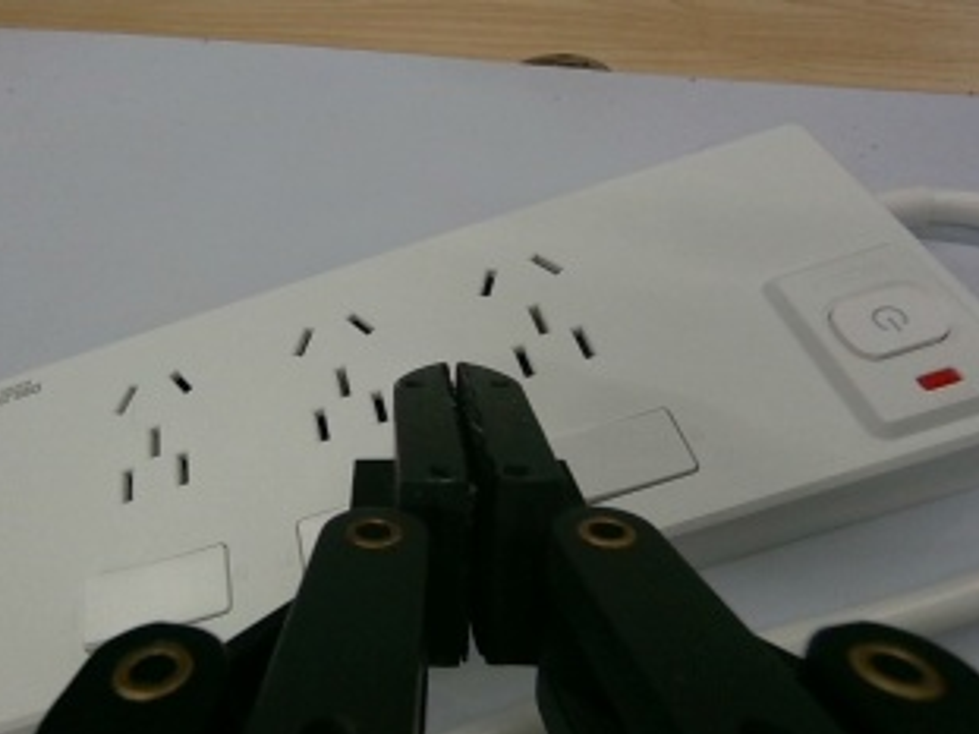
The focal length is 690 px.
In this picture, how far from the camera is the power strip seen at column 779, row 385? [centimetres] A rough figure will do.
13 cm
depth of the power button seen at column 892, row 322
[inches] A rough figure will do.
5 in
